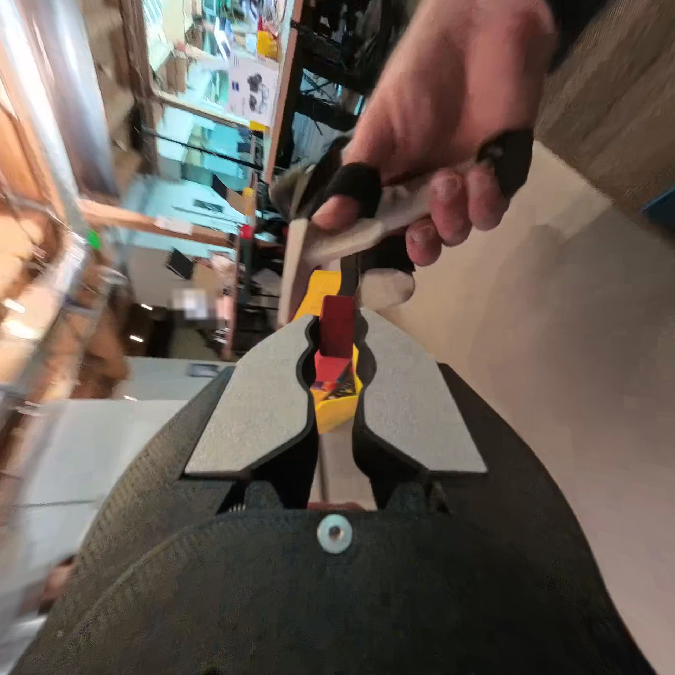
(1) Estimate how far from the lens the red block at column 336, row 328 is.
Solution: The red block at column 336, row 328 is at a depth of 13.1 cm.
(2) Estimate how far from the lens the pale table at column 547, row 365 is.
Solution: The pale table at column 547, row 365 is at a depth of 20.8 cm.
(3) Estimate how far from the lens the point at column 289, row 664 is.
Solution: The point at column 289, row 664 is at a depth of 3.7 cm.
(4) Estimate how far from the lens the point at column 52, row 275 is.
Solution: The point at column 52, row 275 is at a depth of 333.1 cm.
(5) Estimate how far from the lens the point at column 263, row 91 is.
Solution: The point at column 263, row 91 is at a depth of 137.6 cm.
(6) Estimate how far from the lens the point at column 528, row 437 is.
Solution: The point at column 528, row 437 is at a depth of 21.6 cm.
